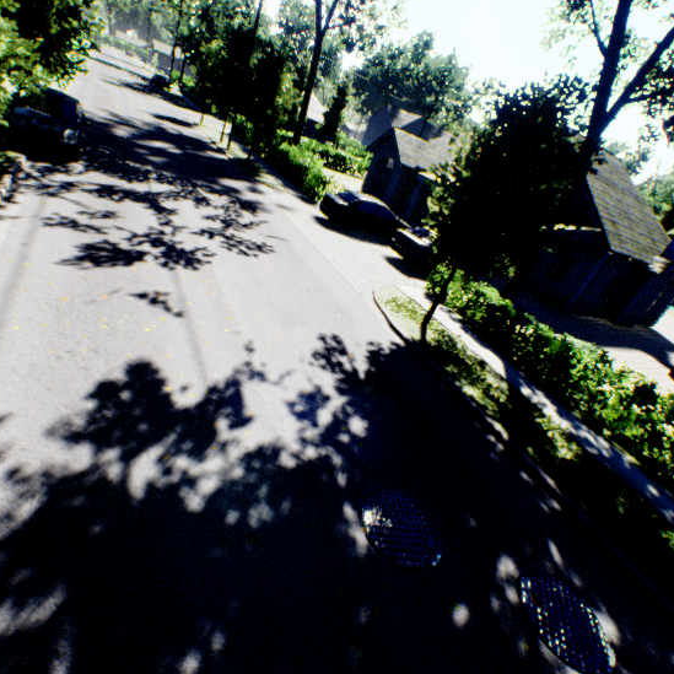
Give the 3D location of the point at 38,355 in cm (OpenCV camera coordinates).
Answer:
(-407, 24, 522)

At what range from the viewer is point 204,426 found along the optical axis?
17.3ft

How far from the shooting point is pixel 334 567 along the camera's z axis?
14.3ft

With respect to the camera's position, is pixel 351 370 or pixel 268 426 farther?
pixel 351 370

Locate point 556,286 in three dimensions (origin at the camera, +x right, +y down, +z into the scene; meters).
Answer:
(11.23, -2.62, 20.46)

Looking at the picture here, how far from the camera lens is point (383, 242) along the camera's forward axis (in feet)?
62.5

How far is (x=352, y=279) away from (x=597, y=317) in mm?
16397

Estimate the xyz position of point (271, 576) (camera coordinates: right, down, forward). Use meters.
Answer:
(-0.66, 2.39, 4.02)

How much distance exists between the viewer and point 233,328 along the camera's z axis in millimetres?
7617

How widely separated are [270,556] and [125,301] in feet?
17.1

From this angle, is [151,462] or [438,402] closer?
[151,462]

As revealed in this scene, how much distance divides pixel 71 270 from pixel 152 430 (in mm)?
4346

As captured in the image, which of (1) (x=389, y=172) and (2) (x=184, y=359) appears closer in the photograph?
(2) (x=184, y=359)

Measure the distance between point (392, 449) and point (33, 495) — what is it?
4.61 meters

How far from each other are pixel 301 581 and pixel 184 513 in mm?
1397

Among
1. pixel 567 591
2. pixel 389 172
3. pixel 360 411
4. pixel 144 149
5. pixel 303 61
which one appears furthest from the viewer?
pixel 303 61

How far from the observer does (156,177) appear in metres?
14.6

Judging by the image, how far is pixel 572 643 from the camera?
15.4ft

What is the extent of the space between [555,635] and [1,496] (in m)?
6.04

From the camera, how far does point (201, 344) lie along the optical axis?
6.81m

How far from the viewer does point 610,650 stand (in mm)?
4831

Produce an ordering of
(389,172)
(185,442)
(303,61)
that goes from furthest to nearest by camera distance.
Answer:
(303,61)
(389,172)
(185,442)

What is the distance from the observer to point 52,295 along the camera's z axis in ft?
21.1
